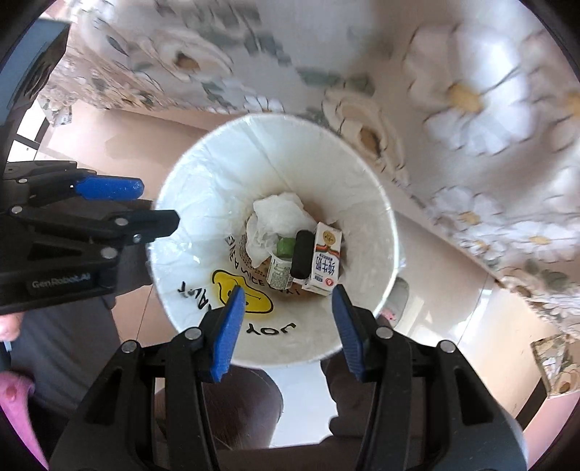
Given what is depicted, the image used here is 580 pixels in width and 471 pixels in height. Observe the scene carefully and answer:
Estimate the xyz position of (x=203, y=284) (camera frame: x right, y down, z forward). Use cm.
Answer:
(-11.1, 6.3, 27.7)

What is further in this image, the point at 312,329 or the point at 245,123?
the point at 312,329

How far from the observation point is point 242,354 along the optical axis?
0.20m

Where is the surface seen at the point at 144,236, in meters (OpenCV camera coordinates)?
(-0.079, 0.000, 0.104)

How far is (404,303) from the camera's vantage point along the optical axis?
39.1cm

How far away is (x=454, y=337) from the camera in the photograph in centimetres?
39.1

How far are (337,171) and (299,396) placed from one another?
0.50 meters

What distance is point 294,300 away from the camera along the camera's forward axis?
0.37 m

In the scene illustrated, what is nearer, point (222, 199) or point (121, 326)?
point (222, 199)

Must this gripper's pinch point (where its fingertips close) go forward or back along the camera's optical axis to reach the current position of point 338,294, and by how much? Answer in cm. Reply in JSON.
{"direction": "back", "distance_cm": 2.4}

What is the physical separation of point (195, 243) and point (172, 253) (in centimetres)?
4.7

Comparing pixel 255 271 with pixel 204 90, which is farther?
pixel 255 271

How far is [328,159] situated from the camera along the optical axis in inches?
9.13

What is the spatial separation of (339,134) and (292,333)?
221 millimetres

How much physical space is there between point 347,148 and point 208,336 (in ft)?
0.61

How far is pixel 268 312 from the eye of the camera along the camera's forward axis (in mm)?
314

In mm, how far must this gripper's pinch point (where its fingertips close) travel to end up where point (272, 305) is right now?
221

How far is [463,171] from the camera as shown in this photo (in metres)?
0.09

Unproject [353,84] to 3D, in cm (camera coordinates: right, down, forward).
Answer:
(4.0, -9.1, 10.6)

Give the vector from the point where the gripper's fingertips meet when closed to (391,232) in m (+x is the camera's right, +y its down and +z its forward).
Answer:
(0.087, -0.041, 0.046)

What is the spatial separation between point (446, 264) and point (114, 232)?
55.7 centimetres

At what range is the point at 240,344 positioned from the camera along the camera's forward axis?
21.7cm

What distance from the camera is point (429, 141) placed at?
0.09 meters

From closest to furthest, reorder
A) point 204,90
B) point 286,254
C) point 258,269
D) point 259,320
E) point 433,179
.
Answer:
point 433,179
point 204,90
point 259,320
point 286,254
point 258,269

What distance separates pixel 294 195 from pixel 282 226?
0.06 metres

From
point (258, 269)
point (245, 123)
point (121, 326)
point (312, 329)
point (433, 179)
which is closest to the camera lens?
point (433, 179)

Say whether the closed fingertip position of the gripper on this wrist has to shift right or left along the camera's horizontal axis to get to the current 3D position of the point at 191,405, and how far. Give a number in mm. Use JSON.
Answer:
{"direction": "left", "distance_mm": 27}
